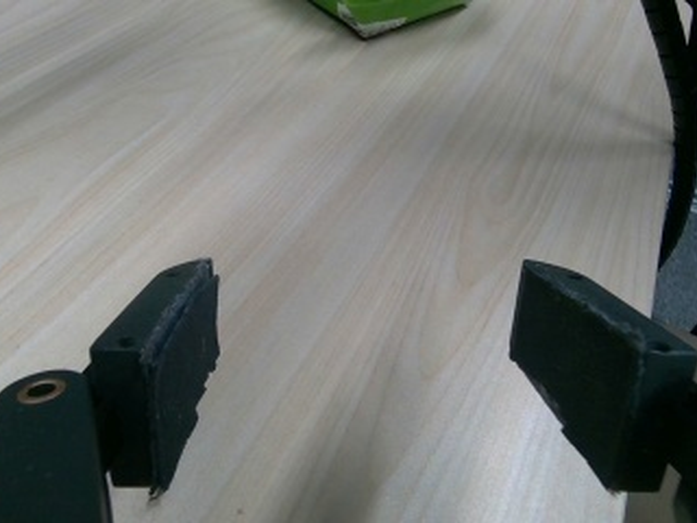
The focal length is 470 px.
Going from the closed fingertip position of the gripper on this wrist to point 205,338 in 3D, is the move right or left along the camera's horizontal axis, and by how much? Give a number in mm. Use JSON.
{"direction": "left", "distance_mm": 31}

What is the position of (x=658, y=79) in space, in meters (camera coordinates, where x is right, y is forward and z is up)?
(0.190, 0.298, 0.112)

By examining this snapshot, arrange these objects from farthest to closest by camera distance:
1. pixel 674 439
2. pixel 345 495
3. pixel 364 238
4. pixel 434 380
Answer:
pixel 364 238 → pixel 434 380 → pixel 345 495 → pixel 674 439

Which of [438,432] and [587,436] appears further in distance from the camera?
[438,432]

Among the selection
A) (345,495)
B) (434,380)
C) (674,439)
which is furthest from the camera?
(434,380)

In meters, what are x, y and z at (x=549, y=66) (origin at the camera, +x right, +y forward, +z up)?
(0.122, 0.293, 0.119)

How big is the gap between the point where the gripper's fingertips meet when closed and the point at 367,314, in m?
0.062

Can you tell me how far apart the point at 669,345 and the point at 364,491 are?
3.85 inches

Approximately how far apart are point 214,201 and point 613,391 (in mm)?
164

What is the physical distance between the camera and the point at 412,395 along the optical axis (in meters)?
0.159

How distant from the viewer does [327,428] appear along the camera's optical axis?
14.9 cm

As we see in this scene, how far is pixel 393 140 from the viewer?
235 millimetres

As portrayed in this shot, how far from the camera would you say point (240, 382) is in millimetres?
154

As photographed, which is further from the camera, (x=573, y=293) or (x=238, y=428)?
(x=238, y=428)

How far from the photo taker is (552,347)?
0.298 ft

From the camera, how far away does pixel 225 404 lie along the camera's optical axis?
0.149 metres

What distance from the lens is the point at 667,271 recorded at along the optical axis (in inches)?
42.30

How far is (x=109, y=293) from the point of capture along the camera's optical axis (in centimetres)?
16.7

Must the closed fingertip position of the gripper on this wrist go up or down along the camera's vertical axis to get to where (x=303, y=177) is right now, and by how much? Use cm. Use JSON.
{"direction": "up", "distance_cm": 4.5}

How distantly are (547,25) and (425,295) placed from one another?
248 millimetres

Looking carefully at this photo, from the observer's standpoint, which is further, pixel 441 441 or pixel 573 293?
pixel 441 441

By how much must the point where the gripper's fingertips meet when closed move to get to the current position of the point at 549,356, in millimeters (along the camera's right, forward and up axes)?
(34, -23, -10)

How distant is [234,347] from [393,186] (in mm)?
103

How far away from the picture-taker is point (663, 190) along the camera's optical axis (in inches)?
9.26

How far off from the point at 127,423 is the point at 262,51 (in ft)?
0.814

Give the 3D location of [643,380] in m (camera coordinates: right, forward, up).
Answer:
(0.043, 0.070, -0.017)

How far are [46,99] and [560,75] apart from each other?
0.285 metres
